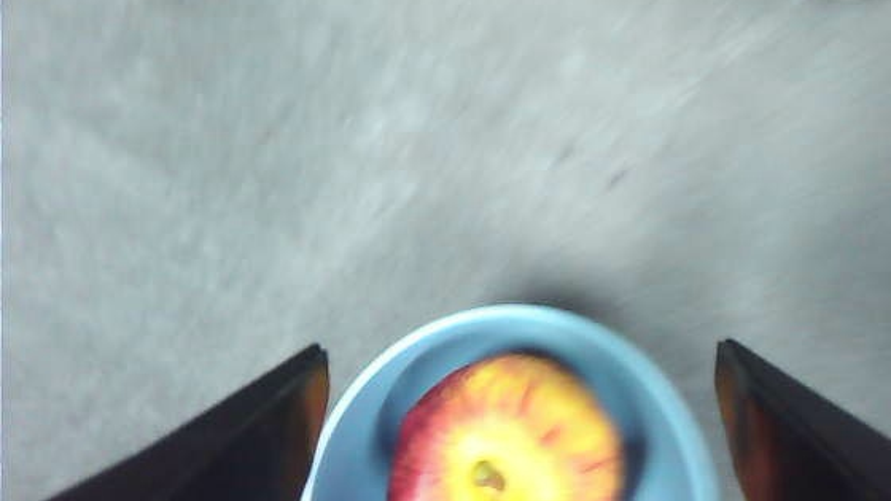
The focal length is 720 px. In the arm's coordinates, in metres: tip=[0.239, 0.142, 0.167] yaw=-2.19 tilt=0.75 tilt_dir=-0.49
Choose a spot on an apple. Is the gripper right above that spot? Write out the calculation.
Apple: pixel (501, 481)
Where the gripper would land: (558, 411)
Gap right in the picture ≈ -0.016 m
Gap up in the picture ≈ -0.019 m
Picture right, in the arm's axes = (cos(yaw), sin(yaw)) = (cos(-2.19), sin(-2.19)) = (-0.580, -0.814)
Picture up, in the arm's axes = (-sin(yaw), cos(yaw)) = (0.814, -0.580)
Move = gap right * picture right + gap up * picture up = -0.016 * (-0.580, -0.814) + (-0.019) * (0.814, -0.580) = (-0.006, 0.024) m
Target = tip + move = (0.239, 0.142) + (-0.006, 0.024) = (0.233, 0.166) m
Distance to move = sqrt((-0.006)^2 + 0.024^2) = 0.025 m
Lined up (within 0.02 m)? 0.025 >= 0.02, so no
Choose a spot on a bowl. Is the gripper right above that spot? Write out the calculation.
Bowl: pixel (678, 452)
Where the gripper would land: (558, 411)
Gap right in the picture ≈ 0.036 m
Gap up in the picture ≈ -0.010 m
Picture right, in the arm's axes = (cos(yaw), sin(yaw)) = (cos(-2.19), sin(-2.19)) = (-0.580, -0.814)
Picture up, in the arm's axes = (-sin(yaw), cos(yaw)) = (0.814, -0.580)
Move = gap right * picture right + gap up * picture up = 0.036 * (-0.580, -0.814) + (-0.010) * (0.814, -0.580) = (-0.029, -0.024) m
Target = tip + move = (0.239, 0.142) + (-0.029, -0.024) = (0.210, 0.118) m
Distance to move = sqrt((-0.029)^2 + (-0.024)^2) = 0.038 m
Lined up (within 0.02 m)? 0.038 >= 0.02, so no
